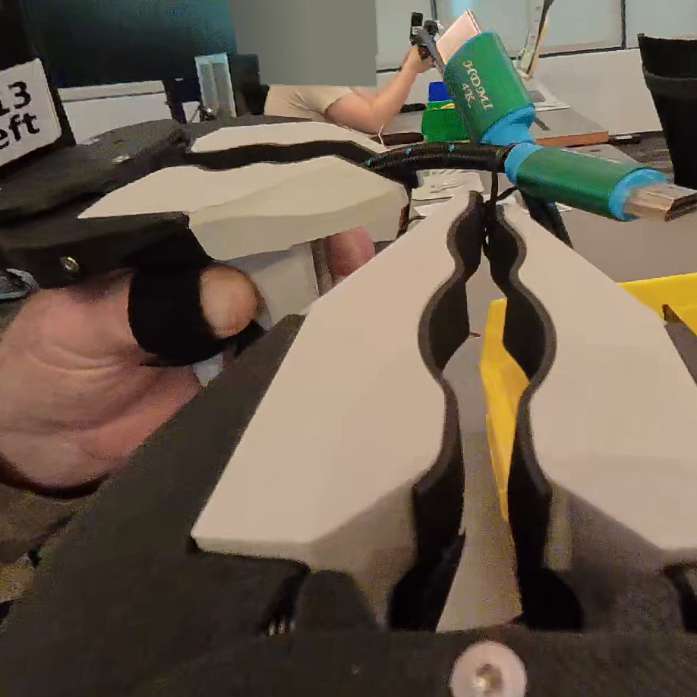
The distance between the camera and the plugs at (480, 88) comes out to 141 mm.
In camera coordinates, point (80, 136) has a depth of 4765 mm.
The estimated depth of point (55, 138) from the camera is 248 mm.
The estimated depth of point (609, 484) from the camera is 68 mm.
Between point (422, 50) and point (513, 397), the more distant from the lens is point (422, 50).
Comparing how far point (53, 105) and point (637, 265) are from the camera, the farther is point (637, 265).
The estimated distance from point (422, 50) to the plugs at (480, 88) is 2027 mm.
